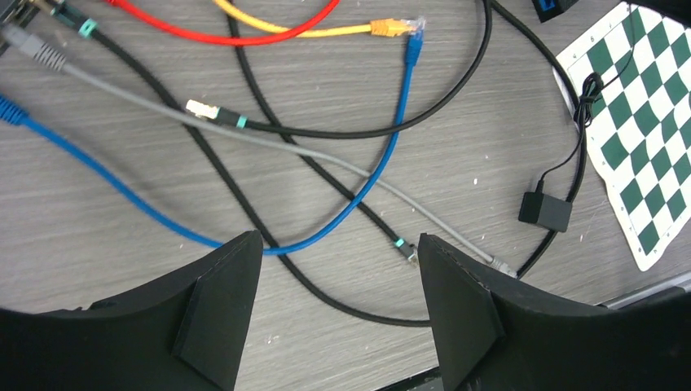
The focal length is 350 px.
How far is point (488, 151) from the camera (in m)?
0.38
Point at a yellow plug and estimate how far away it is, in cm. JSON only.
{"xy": [387, 28], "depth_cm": 30.9}
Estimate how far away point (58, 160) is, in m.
0.24
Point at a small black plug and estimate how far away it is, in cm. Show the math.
Location: (545, 211)
Edges: (523, 198), (570, 212)
Apparent size = √((570 − 523)² + (212 − 198)²) = 49 px
Real size ≈ 5.6 cm
Depth = focal length × real size / apparent size = 350 × 5.6 / 49 = 40.0 cm
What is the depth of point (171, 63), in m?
0.26
